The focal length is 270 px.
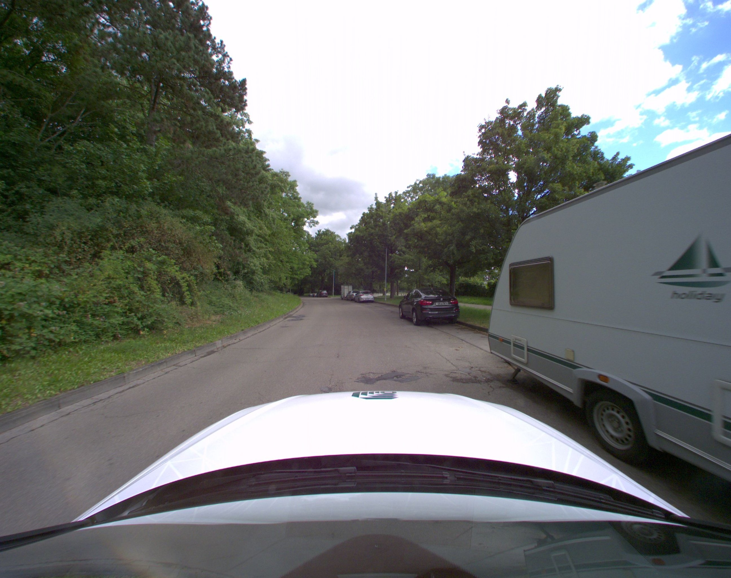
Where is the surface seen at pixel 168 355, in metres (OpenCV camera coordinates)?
(-4.32, 1.44, 5.86)

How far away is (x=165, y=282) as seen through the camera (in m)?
8.52

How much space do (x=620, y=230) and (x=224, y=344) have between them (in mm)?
8868

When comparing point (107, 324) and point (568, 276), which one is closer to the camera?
point (568, 276)

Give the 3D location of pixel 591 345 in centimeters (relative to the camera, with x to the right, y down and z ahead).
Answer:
(216, 56, 267)

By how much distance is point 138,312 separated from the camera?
6.68 meters

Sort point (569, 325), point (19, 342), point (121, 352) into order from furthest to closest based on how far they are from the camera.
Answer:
point (121, 352) > point (19, 342) > point (569, 325)

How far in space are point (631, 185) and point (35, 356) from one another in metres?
8.26

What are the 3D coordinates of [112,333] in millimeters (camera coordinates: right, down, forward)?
(-5762, 1009, 6101)

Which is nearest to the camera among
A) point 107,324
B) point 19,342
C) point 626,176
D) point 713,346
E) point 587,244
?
point 713,346

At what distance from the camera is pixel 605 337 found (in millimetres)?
2529

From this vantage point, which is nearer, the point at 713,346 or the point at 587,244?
the point at 713,346

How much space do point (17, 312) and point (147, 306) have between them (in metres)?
2.53

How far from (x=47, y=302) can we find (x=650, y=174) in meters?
8.21

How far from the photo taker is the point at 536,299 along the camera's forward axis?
11.7 ft

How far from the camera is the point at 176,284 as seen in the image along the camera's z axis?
351 inches

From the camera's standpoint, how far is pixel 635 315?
2.24 m

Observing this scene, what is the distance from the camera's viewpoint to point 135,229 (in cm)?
732

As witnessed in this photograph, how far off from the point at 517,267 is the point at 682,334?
7.26 ft

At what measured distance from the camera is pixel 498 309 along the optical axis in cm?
450

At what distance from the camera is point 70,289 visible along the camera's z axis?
5398 mm

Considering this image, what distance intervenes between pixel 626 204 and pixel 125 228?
434 inches

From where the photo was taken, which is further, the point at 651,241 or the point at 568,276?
the point at 568,276
